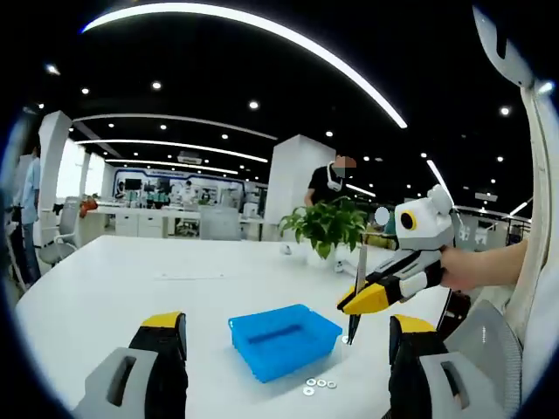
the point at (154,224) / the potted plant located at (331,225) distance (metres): 2.3
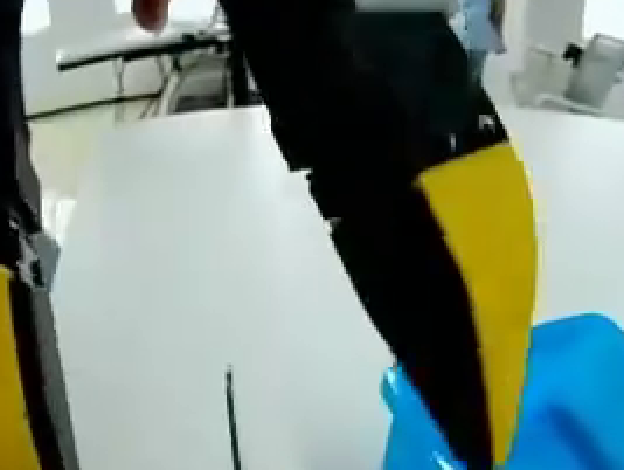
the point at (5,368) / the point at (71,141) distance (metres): 3.5
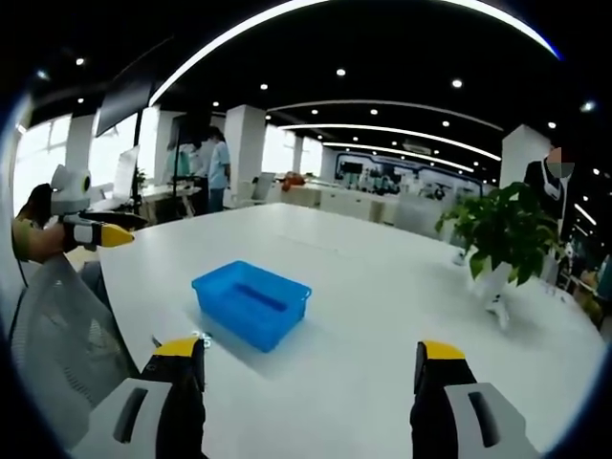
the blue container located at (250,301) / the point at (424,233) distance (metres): 1.6
